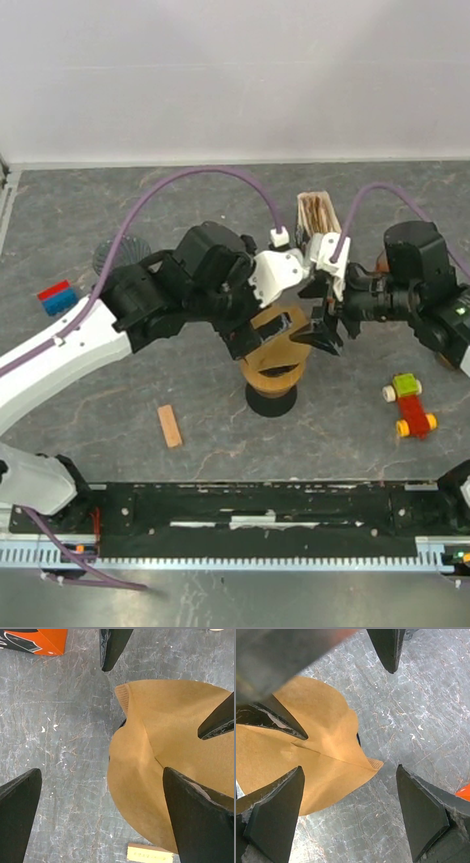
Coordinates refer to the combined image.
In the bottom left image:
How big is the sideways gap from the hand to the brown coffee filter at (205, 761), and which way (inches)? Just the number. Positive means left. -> -3.1
